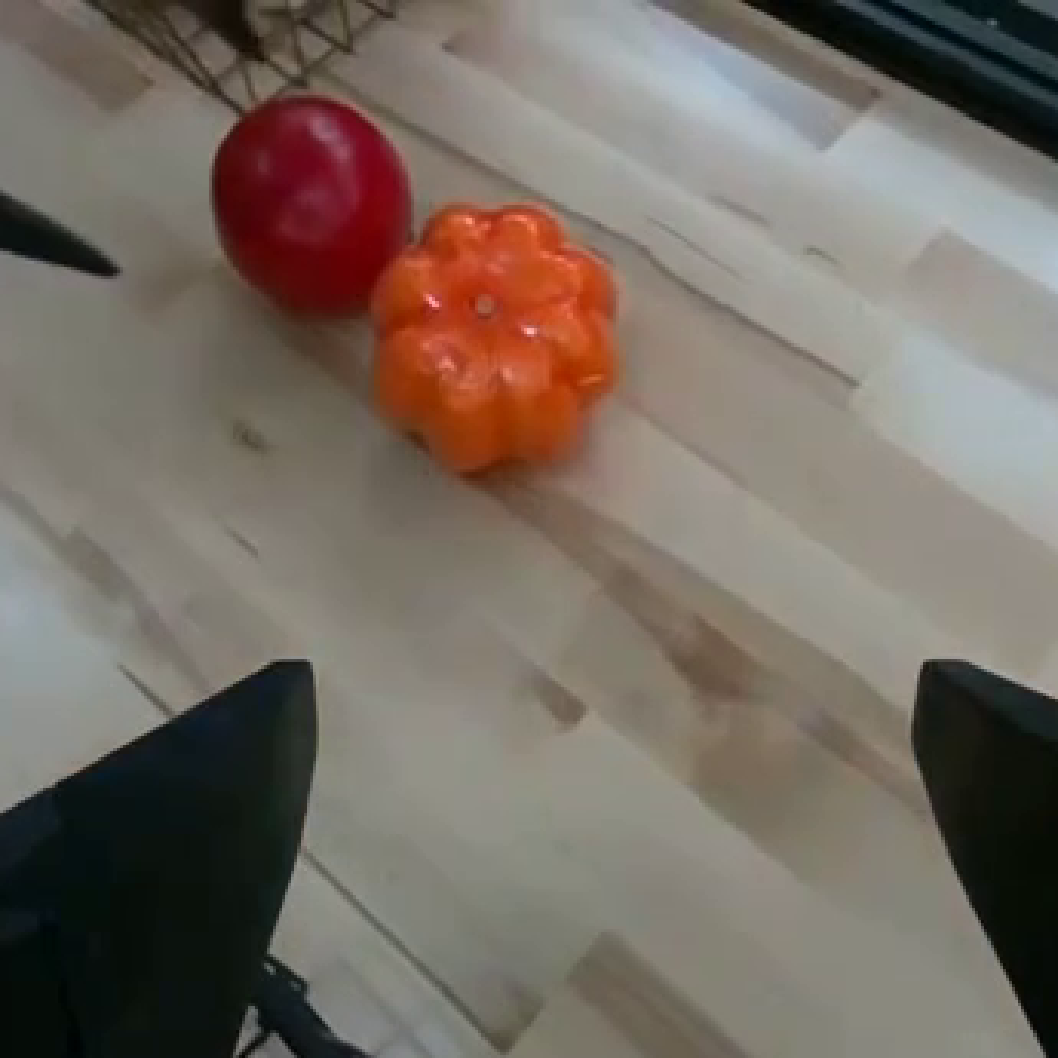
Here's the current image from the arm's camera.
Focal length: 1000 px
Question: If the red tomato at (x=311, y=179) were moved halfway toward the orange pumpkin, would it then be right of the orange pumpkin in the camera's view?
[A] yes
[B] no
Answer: B

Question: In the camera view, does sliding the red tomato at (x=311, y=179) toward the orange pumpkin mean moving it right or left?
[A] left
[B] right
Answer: B

